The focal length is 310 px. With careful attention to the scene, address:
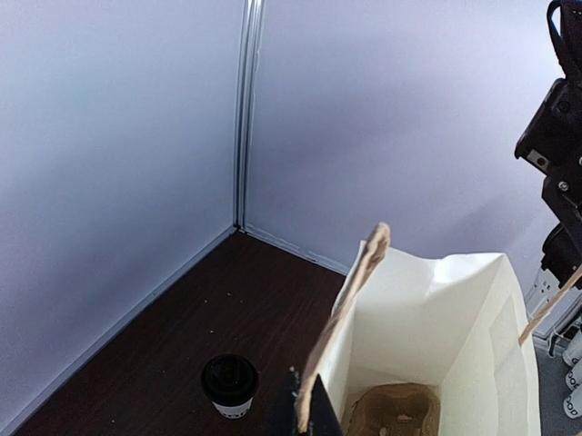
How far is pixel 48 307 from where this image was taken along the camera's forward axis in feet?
1.33

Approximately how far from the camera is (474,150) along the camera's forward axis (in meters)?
0.56

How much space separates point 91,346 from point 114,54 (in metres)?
0.57

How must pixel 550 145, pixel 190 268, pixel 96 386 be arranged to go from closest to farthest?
1. pixel 550 145
2. pixel 96 386
3. pixel 190 268

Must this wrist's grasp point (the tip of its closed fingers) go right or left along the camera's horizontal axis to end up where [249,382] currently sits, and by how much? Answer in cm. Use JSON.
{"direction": "left", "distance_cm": 7.4}

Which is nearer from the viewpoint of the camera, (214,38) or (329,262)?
(214,38)

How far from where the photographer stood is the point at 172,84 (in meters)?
0.53

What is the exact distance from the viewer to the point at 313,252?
864 mm

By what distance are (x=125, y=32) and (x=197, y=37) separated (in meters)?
0.18

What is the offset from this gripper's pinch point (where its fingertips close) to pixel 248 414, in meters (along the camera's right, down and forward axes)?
(-0.090, 0.280, 0.377)

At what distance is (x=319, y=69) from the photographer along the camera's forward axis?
0.64 m

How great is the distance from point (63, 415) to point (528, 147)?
29.32 inches

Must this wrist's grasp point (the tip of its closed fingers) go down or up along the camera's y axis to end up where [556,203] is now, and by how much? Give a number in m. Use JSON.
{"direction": "up", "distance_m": 0.067}

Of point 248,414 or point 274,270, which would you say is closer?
point 248,414

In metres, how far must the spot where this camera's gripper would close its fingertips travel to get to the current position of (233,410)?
0.41

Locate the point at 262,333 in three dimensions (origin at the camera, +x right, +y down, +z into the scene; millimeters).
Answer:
(-78, 227, 622)

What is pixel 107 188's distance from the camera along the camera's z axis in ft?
1.56

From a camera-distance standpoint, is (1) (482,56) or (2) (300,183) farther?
(2) (300,183)

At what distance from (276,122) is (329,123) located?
0.14 m

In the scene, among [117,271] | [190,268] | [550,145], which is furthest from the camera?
[190,268]

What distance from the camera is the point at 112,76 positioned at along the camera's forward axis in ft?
1.30

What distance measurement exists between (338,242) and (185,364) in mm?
496

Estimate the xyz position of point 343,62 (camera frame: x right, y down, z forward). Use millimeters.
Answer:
(98, -364, 605)

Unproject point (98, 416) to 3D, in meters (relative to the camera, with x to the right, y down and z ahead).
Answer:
(-0.362, 0.343, 0.399)

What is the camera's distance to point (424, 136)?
1.979ft

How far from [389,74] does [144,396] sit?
804 mm

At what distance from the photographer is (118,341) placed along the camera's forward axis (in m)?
0.54
